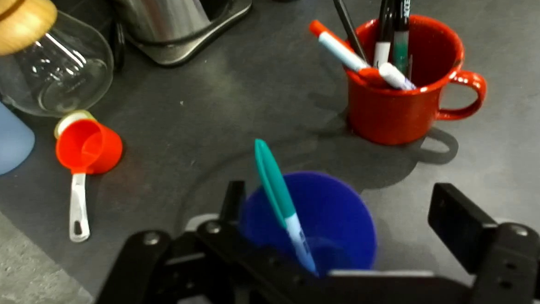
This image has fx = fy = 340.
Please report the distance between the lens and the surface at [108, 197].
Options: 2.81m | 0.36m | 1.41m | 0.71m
0.36m

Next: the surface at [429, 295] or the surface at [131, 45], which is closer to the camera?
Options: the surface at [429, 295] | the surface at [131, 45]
the surface at [429, 295]

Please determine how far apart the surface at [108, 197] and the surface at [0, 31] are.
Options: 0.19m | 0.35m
0.19m

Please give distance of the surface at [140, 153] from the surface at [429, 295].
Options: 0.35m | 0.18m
0.35m

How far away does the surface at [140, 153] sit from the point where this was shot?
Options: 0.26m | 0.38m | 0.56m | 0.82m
0.38m

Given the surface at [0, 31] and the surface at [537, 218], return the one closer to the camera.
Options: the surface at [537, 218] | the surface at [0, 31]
the surface at [537, 218]

